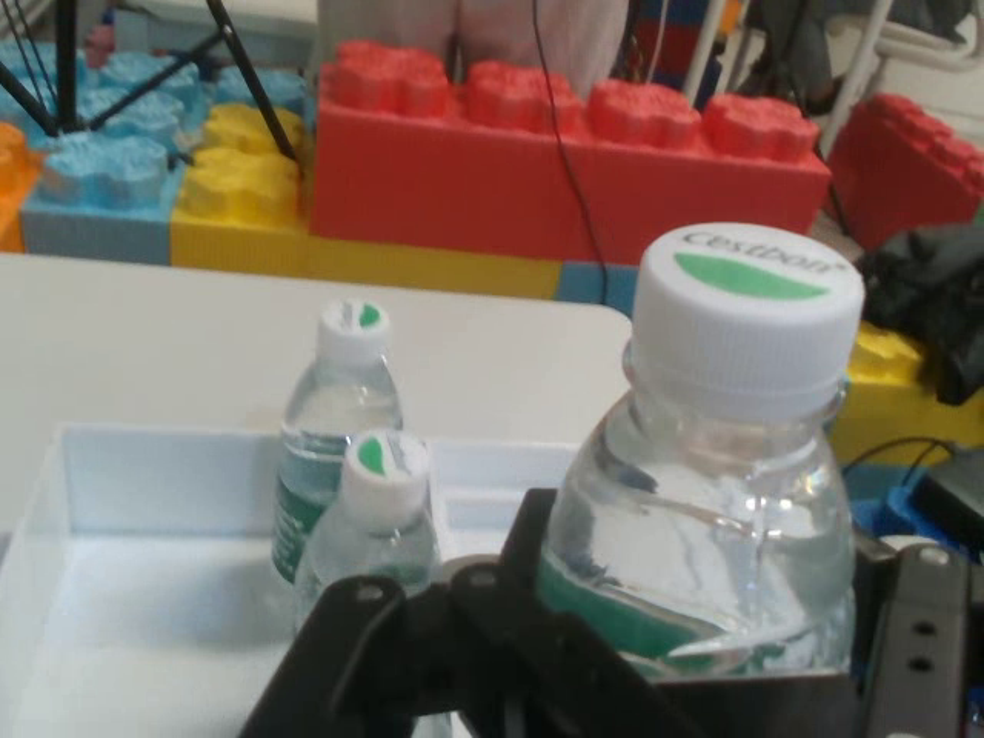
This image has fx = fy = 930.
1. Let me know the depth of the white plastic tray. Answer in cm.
49.7 centimetres
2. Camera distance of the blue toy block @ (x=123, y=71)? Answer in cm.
125.1 centimetres
